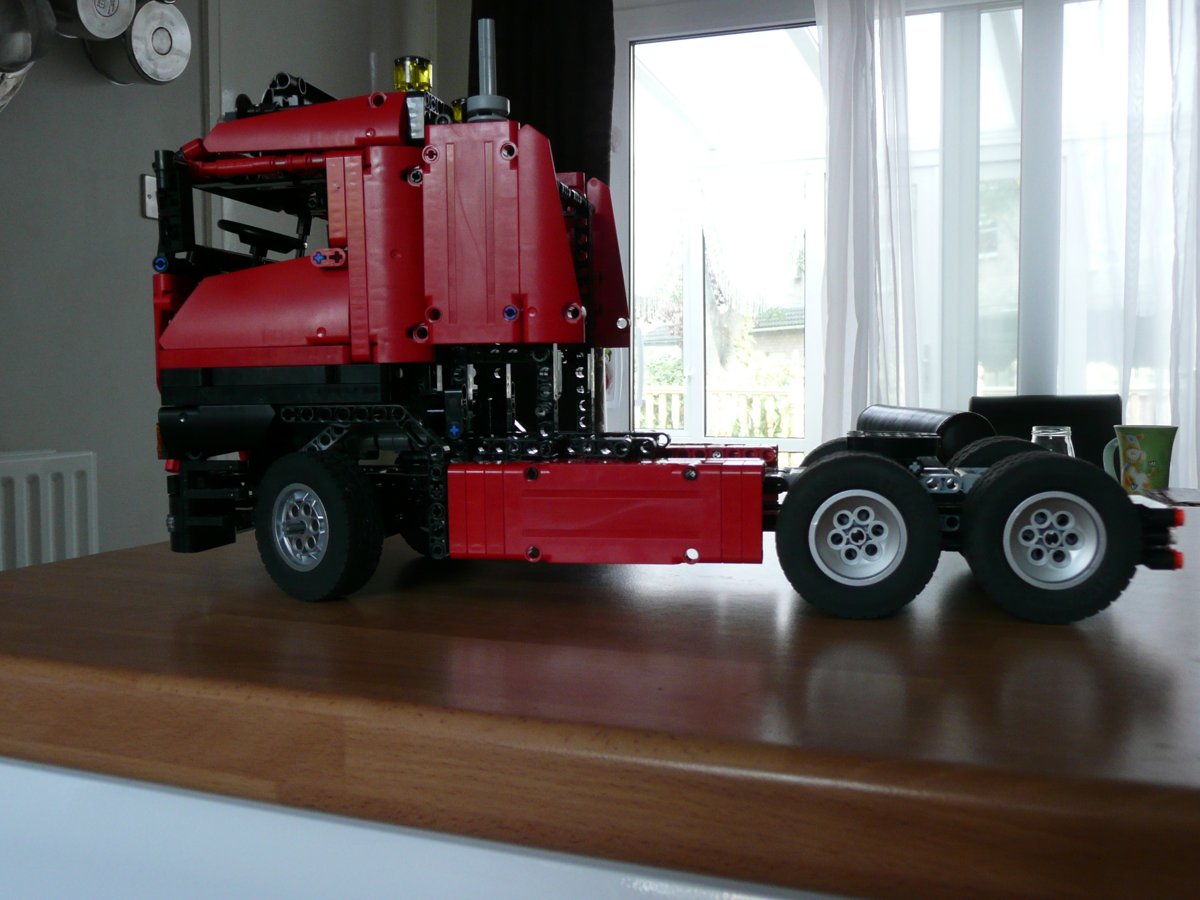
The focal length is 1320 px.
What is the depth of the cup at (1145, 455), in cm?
195.0
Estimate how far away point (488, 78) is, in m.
0.55
